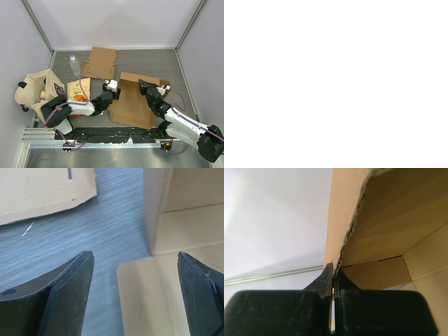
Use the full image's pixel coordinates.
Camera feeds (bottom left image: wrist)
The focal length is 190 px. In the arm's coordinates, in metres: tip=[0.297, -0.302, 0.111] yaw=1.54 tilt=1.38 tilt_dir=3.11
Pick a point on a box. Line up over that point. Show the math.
Box: at (218, 212)
Where the gripper would land: (137, 286)
Gap right in the picture ≈ 0.116 m
Gap up in the picture ≈ 0.100 m
Picture right, in the arm's axes = (cos(yaw), sin(yaw)) = (cos(1.54), sin(1.54)) = (0.031, 1.000)
Picture up, in the arm's axes = (-sin(yaw), cos(yaw)) = (-1.000, 0.031)
Move = gap right × picture right + gap up × picture up = 0.116 × (0.031, 1.000) + 0.100 × (-1.000, 0.031) = (-0.096, 0.119) m
Target = tip + move = (0.297, -0.302) + (-0.096, 0.119) = (0.201, -0.183) m
Distance to move = √((-0.096)² + 0.119²) = 0.153 m
Lined up already (within 0.02 m)? 0.153 ≥ 0.02, so no
